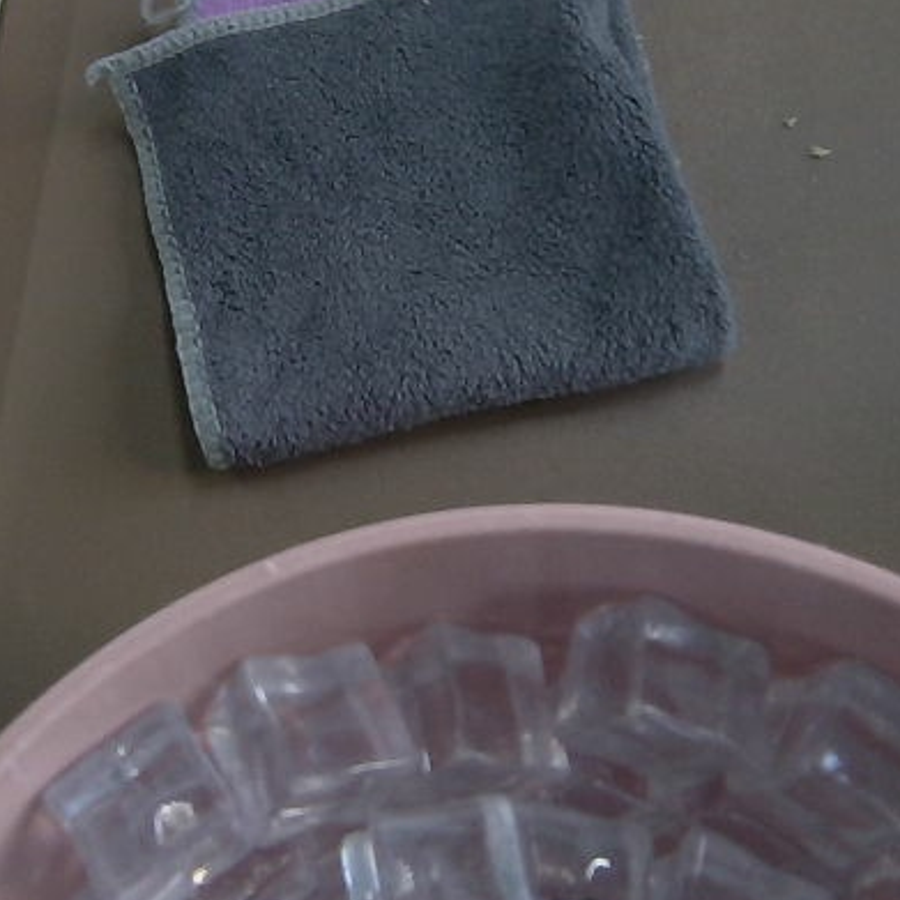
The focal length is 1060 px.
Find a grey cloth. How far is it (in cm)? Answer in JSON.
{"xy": [422, 212], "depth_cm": 25.3}
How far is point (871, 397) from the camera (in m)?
0.235
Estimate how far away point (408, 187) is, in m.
0.256
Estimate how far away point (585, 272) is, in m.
0.241
